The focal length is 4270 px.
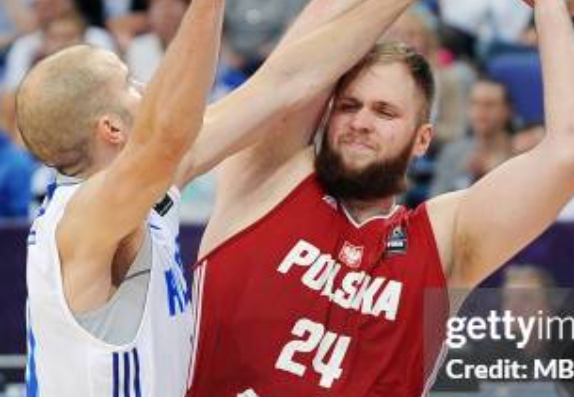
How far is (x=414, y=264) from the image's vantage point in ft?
36.7

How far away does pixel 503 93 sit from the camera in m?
21.9

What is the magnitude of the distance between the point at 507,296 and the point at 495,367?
26cm

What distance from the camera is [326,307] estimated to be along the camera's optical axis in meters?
11.1

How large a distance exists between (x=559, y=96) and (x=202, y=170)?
101cm

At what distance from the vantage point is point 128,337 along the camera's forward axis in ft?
34.1

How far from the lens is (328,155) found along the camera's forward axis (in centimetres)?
1127

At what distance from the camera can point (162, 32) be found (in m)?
25.0

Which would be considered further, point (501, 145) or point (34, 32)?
point (34, 32)

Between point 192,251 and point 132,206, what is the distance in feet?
31.6

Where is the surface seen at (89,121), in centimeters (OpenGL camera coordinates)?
(-49, 19, -1055)

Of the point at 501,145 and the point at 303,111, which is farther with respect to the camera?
the point at 501,145

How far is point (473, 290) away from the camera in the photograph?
12.6 meters

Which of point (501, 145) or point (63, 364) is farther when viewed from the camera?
point (501, 145)

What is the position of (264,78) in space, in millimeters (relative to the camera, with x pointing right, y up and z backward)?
(-59, 315, -11145)

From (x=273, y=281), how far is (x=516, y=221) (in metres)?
0.68

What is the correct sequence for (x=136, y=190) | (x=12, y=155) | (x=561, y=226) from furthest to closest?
(x=12, y=155)
(x=561, y=226)
(x=136, y=190)

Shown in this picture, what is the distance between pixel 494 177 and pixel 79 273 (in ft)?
4.63

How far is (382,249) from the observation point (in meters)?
11.2

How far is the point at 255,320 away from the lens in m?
11.1

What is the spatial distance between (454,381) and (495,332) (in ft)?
2.95

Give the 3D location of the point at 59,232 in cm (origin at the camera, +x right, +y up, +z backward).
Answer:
(-55, -8, -1024)

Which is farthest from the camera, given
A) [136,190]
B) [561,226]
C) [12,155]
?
[12,155]
